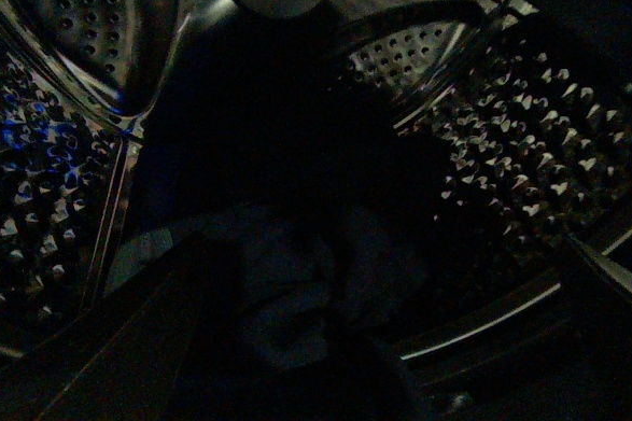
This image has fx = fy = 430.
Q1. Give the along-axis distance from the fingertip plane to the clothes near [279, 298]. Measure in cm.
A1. 10.8

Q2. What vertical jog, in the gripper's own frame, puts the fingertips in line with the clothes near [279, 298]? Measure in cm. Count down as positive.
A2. 13.2

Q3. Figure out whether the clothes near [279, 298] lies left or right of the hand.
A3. left

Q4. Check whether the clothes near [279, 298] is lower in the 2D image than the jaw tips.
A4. yes

